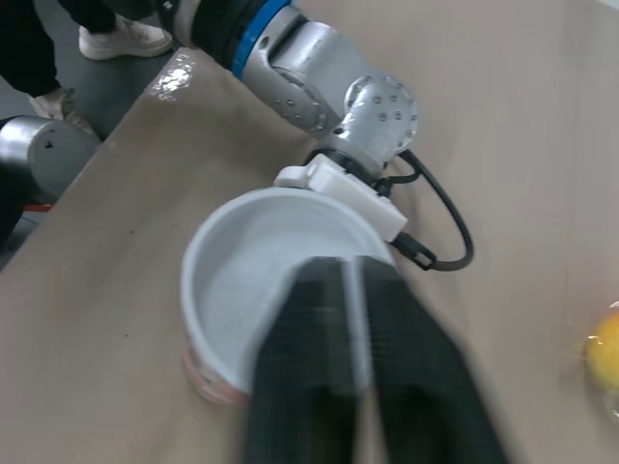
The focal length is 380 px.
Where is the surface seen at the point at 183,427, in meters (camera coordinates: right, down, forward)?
(-0.074, 0.113, 0.216)

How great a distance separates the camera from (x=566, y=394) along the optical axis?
0.934 ft

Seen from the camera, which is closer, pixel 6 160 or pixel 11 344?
pixel 11 344

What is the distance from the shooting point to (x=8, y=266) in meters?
0.22

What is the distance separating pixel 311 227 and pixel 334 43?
0.513ft

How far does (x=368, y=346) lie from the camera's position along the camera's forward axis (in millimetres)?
70

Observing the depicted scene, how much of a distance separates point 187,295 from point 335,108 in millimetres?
163

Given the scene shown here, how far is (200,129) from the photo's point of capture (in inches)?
11.15

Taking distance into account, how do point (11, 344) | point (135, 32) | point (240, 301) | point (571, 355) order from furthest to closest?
1. point (135, 32)
2. point (571, 355)
3. point (11, 344)
4. point (240, 301)

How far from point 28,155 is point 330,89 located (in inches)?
11.22

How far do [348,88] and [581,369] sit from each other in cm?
28.1

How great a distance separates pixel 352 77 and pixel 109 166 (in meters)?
0.17

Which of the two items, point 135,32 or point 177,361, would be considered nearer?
point 177,361

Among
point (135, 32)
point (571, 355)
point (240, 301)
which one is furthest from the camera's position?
point (135, 32)

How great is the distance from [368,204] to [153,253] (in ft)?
0.49

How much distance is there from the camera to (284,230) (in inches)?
4.25

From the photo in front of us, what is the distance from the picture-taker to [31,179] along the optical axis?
1.094 ft

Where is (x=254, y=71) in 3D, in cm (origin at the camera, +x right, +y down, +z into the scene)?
(-3.3, -9.5, 22.1)

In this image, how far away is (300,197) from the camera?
0.11 meters

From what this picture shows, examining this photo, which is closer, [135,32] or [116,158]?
[116,158]

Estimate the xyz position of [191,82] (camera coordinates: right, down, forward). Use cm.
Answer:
(-9.4, -11.7, 29.3)

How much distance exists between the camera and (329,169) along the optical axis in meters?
0.18

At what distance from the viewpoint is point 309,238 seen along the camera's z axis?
0.357 feet
